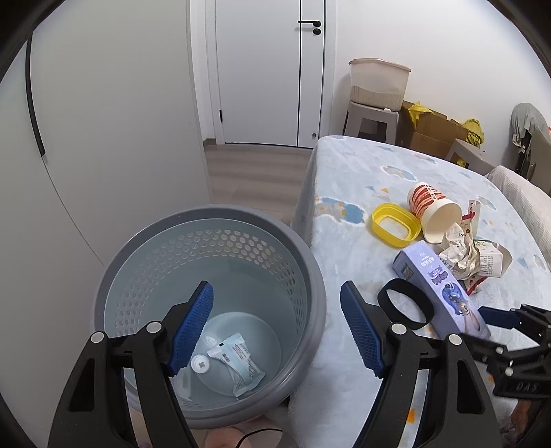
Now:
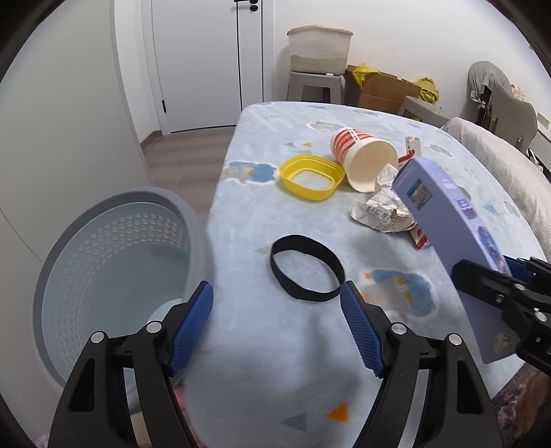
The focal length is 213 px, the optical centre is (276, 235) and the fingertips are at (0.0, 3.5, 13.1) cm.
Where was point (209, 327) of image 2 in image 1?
[321, 348]
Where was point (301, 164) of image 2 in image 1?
[385, 211]
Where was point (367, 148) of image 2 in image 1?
[444, 208]
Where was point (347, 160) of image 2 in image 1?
[425, 216]
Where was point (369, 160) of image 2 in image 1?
[443, 218]
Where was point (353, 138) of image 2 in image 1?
[431, 196]
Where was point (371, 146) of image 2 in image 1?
[446, 208]
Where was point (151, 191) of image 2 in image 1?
[249, 212]
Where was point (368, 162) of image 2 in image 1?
[442, 220]
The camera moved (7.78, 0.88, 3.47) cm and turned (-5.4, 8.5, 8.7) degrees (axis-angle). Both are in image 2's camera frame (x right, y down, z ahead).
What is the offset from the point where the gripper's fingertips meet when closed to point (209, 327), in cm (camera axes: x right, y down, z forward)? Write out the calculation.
Same point in image 1: (321, 348)
Lens distortion: too large to triangulate
Depth ≈ 14.3 cm
Right of the camera ≈ -5.1 cm
Down from the camera ≈ 6.9 cm
Offset = (right, down, depth) - fingertips = (-5.1, 6.9, 14.3) - (0.0, 3.5, 13.1) = (-5.1, 3.4, 1.2) cm
Between the fingers? no
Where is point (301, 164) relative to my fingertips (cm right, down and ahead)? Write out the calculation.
Same point in image 1: (385, 211)
Lens distortion: too large to triangulate
Depth ≈ 26.8 cm
Right of the camera ≈ 3.3 cm
Down from the camera ≈ -9.3 cm
Offset = (right, down, depth) - fingertips = (3.3, -9.3, 26.8) - (0.0, 3.5, 13.1) = (3.3, -12.8, 13.7) cm
Between the fingers? no
